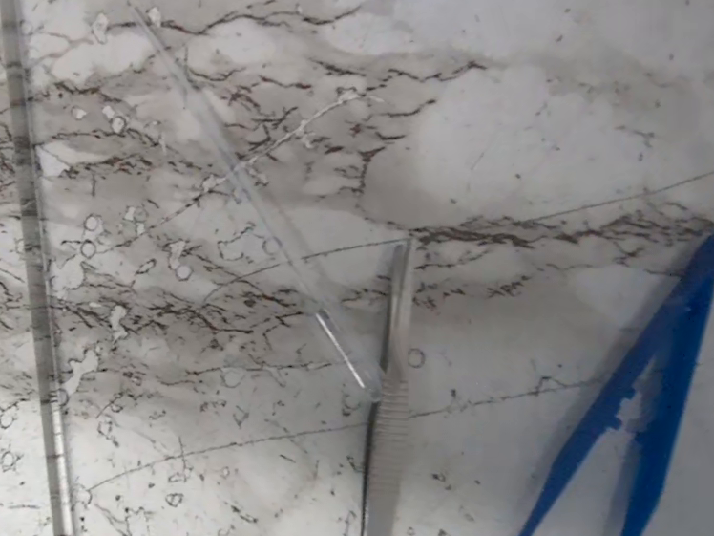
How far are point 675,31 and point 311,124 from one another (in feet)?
0.344

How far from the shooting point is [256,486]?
0.647 ft

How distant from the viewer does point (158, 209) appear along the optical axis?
205mm

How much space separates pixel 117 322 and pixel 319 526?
8.7 cm

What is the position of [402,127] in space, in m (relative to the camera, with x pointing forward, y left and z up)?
(0.223, -0.010, 0.040)

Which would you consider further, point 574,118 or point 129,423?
point 574,118

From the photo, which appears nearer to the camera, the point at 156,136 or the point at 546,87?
the point at 156,136

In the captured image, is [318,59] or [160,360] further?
[318,59]

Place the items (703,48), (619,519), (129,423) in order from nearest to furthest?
1. (129,423)
2. (619,519)
3. (703,48)

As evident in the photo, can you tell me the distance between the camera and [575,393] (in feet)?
0.717

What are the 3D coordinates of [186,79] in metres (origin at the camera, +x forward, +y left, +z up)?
(0.211, 0.055, 0.058)

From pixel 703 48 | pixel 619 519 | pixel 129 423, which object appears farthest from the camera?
pixel 703 48

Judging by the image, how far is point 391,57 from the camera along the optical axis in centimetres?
22.6

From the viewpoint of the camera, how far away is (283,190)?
0.214m

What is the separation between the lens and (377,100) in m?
0.223

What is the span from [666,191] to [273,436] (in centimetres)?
13.0

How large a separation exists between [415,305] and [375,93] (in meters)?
0.064

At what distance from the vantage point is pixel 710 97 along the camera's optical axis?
0.239 metres

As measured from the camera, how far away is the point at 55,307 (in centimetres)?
19.4

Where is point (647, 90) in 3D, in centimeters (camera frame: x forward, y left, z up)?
(23.6, -7.7, 4.6)

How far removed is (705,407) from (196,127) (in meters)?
0.166

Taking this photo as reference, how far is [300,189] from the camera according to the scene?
0.214 meters

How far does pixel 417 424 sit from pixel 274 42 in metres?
0.122
